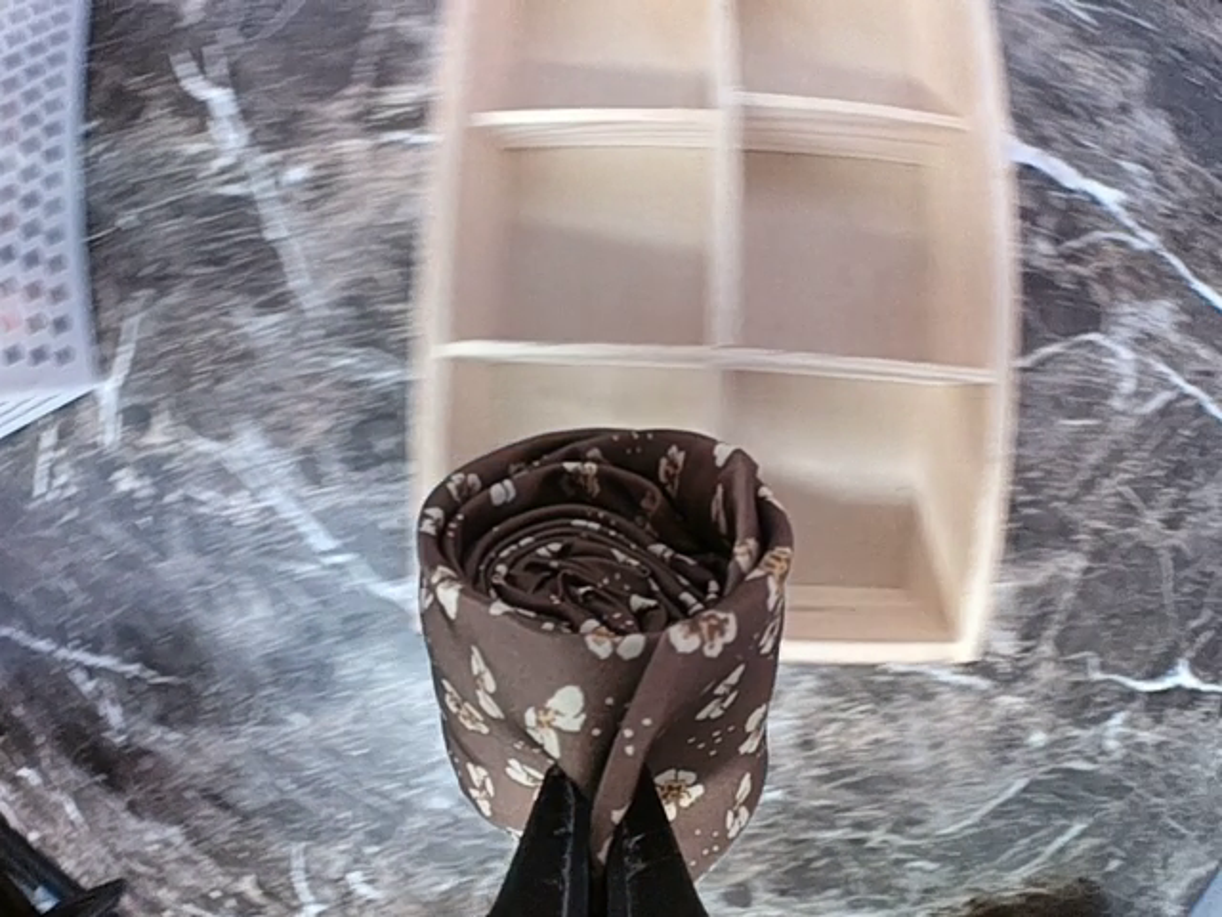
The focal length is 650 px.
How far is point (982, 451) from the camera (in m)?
0.156
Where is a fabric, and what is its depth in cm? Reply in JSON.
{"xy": [604, 568], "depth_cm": 10.7}
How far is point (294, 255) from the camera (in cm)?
22.8
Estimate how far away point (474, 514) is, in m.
0.108
